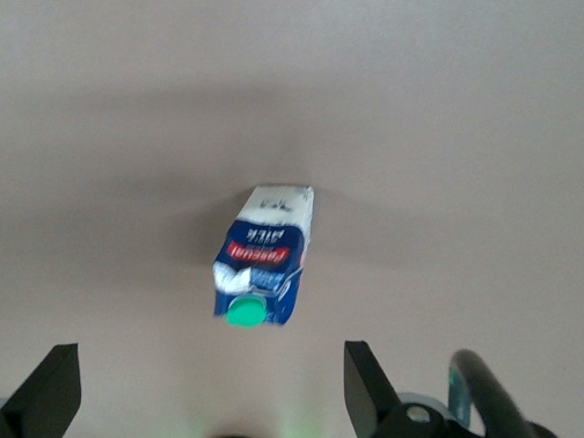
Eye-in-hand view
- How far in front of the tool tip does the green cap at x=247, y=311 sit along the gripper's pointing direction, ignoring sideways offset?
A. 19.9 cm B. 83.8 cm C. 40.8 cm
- A. 19.9 cm
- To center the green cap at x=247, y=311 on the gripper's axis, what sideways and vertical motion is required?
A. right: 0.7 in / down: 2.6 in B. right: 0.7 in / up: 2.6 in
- A. right: 0.7 in / down: 2.6 in
